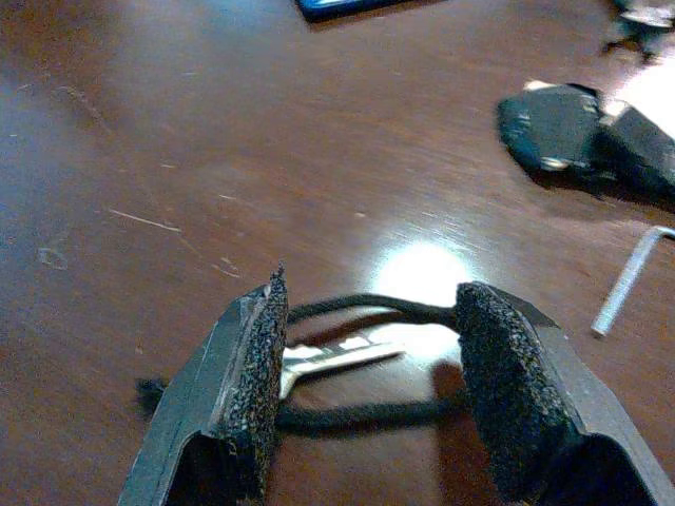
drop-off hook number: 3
How much distance separates the camera from the spot at pixel (x=23, y=239)? Tell me briefly.

163 millimetres, roughly.

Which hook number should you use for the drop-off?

Hook number 3

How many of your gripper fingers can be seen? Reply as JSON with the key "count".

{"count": 2}

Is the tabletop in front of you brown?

Yes, the tabletop is brown.

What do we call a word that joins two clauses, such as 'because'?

It is called a conjunction.

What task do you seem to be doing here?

Picking up a corded item

